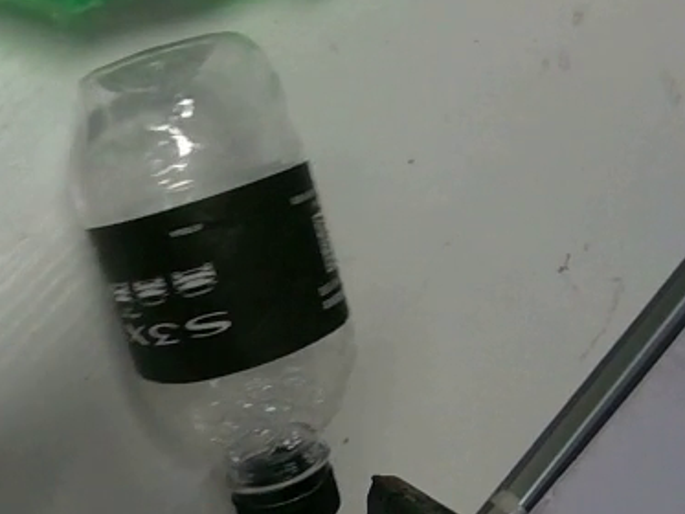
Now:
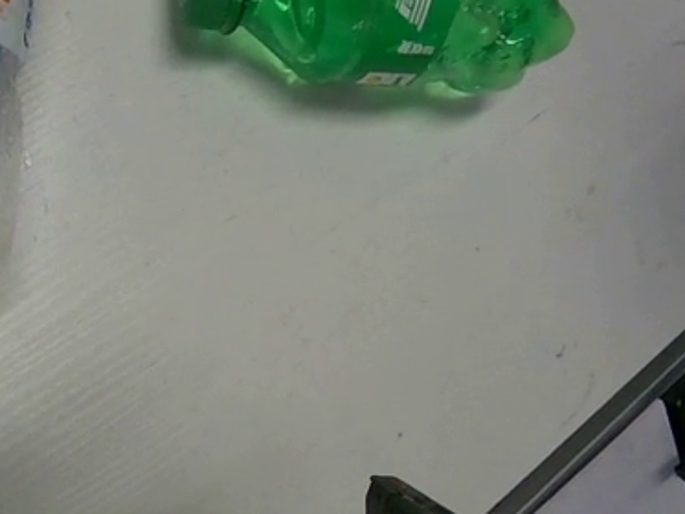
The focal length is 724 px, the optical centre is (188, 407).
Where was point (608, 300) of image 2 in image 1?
[628, 171]
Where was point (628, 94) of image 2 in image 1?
out of view
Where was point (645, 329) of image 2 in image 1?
out of view
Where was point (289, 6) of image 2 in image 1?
out of view
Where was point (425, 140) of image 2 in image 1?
[295, 30]
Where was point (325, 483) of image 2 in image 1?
out of view
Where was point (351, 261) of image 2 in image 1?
hidden
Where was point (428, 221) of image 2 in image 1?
[327, 146]
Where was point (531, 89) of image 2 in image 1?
out of view
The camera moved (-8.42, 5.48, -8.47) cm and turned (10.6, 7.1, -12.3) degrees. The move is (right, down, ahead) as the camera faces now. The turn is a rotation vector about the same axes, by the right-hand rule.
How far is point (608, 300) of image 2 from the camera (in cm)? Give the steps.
Match in image 1: (628, 171)
Lens distortion: too large to triangulate
Estimated depth ≈ 38.6 cm
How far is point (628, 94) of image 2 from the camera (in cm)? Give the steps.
Match in image 1: out of view, so can't triangulate
Estimated depth ≈ 37.6 cm
